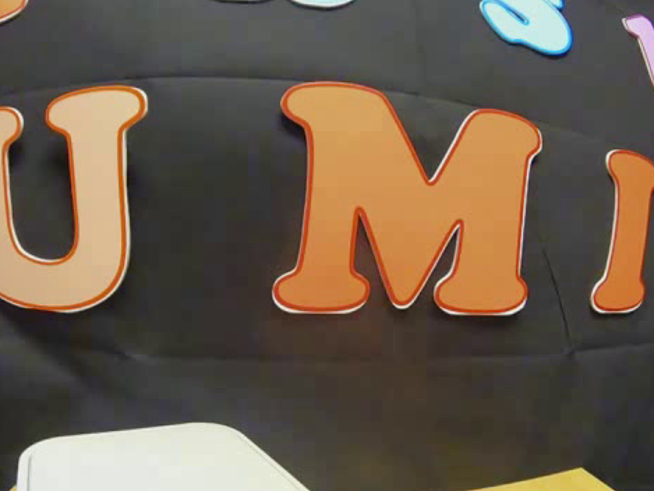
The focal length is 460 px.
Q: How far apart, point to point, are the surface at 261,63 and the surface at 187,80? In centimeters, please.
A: 9.3 centimeters
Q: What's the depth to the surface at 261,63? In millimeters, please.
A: 511 millimeters
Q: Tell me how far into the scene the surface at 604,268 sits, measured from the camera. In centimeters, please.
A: 65.9 centimeters
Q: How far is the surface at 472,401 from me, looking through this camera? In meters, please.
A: 0.646 meters
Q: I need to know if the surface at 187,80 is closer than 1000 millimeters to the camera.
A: yes
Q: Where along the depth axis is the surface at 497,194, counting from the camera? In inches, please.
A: 22.7 inches
